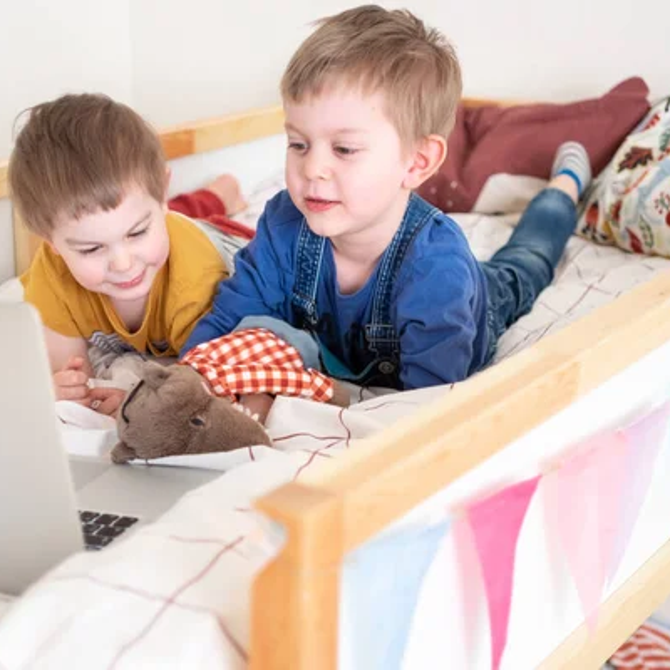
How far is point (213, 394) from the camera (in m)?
0.936
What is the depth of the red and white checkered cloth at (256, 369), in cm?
108.6
